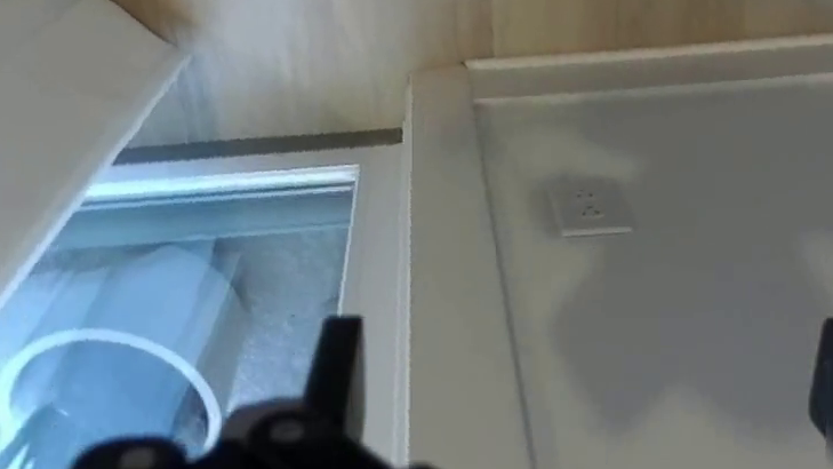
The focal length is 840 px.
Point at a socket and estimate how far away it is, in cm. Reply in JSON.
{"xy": [592, 209], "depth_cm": 85.5}
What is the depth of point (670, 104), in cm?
108.1
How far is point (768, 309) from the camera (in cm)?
69.3
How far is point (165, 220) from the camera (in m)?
1.29
